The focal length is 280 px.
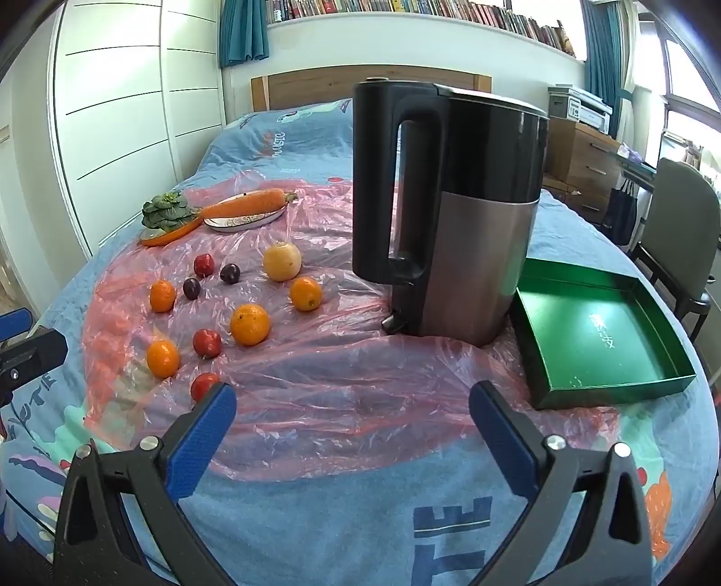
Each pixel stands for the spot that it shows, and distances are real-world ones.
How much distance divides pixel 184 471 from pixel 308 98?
75.53 inches

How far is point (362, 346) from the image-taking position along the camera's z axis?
25.3 cm

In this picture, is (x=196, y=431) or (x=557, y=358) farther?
(x=557, y=358)

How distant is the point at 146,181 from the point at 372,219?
140.7 cm

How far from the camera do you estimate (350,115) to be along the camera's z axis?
1022 millimetres

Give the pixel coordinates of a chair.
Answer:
(680, 235)

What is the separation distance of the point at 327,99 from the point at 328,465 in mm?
1860

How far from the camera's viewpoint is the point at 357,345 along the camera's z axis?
25.5 centimetres

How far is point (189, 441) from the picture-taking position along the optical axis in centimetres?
6.7

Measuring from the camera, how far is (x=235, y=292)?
338 mm

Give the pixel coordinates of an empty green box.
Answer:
(599, 333)

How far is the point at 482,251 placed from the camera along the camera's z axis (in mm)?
199

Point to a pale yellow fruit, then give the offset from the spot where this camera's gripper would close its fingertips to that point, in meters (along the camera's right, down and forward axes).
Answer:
[282, 260], offset (-0.089, -0.089, 0.212)

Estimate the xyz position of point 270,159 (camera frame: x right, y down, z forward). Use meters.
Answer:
(-0.335, -0.589, 0.998)

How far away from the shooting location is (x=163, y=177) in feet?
3.59

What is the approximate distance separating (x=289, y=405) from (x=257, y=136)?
1272mm

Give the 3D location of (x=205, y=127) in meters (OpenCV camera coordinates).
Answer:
(-0.947, -1.131, 1.346)

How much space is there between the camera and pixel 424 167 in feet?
0.58

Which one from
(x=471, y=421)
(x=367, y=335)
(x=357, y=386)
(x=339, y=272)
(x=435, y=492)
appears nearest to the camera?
(x=435, y=492)

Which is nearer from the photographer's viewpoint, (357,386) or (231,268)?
(357,386)
